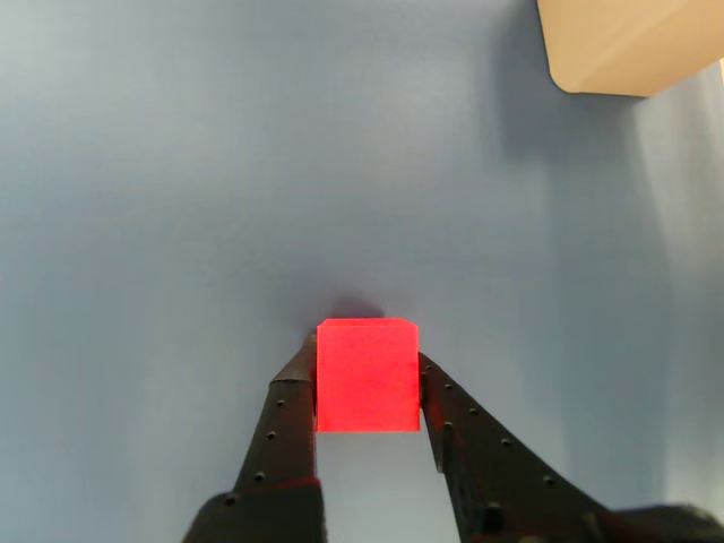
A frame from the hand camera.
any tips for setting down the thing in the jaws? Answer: Lower it until it rests flat on the surface, then open the jaws slowly so it doesn't tip.
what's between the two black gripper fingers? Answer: a red cube
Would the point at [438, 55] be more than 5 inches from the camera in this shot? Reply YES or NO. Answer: YES
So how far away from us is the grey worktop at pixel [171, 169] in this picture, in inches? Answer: 6.3 inches
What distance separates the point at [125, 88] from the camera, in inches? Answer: 6.3 inches
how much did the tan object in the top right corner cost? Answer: Can't tell the price of the tan object from a photo.
